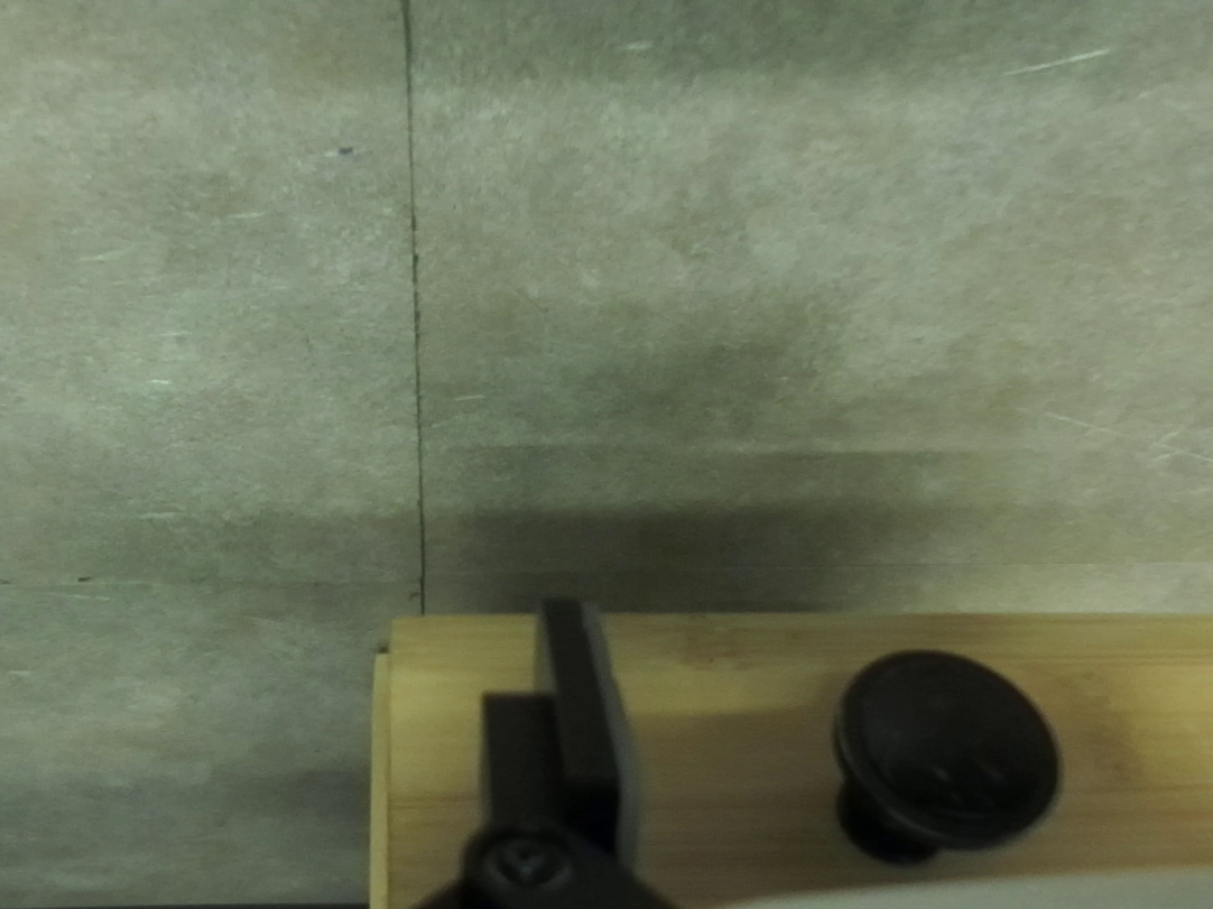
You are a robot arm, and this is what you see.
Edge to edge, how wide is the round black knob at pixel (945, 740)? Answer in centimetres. Maybe 3.1cm.
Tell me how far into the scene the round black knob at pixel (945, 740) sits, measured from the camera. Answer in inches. Somewhere near 6.5in.
